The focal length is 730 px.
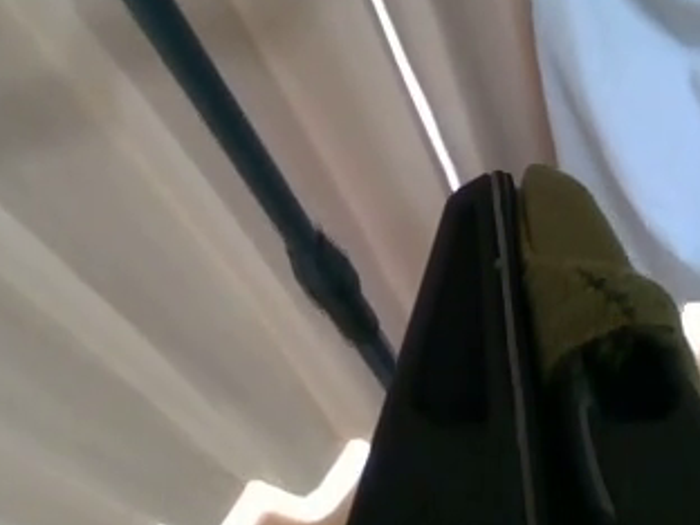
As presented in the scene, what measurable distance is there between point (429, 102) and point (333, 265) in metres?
0.291

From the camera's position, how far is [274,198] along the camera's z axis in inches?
15.83

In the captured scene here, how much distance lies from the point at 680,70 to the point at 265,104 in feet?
1.190

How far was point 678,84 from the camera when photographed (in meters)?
0.535

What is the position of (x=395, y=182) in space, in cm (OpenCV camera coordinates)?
(5.1, -8.5, 76.7)

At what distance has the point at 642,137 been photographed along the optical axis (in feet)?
1.829

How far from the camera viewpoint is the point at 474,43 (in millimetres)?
651

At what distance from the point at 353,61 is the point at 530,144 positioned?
234mm

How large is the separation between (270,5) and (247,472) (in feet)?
2.560

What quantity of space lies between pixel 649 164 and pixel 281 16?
0.324m

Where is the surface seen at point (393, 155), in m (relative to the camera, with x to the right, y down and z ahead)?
(0.046, -0.109, 0.735)

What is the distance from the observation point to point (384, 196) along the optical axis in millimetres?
784

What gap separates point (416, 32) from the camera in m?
0.614

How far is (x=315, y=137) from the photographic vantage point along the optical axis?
71.6cm

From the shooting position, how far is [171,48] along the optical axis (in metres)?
0.333

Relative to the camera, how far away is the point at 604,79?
1.804 ft

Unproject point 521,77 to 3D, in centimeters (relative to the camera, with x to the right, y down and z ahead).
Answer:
(17.0, -18.4, 69.5)
